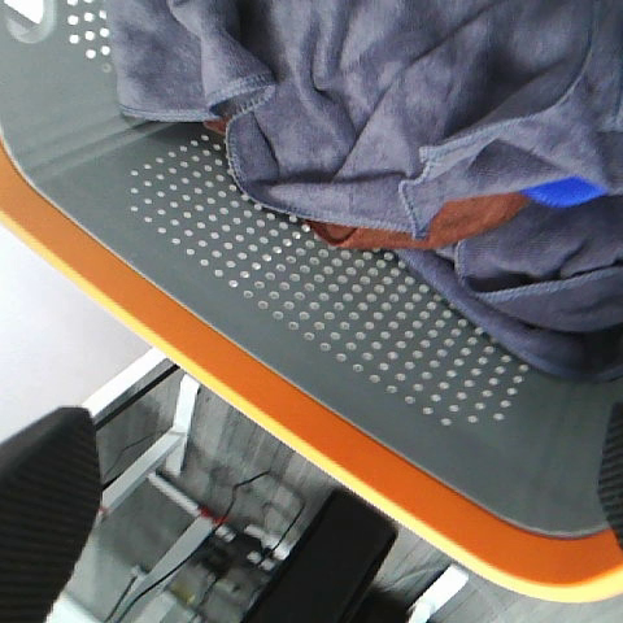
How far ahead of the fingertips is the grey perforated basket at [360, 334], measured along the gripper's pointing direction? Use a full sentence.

The axial distance from the jaws to the grey perforated basket is 21.6cm.

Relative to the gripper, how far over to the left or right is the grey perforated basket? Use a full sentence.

In the left-right direction, the grey perforated basket is displaced from the claw by 0.8cm right.

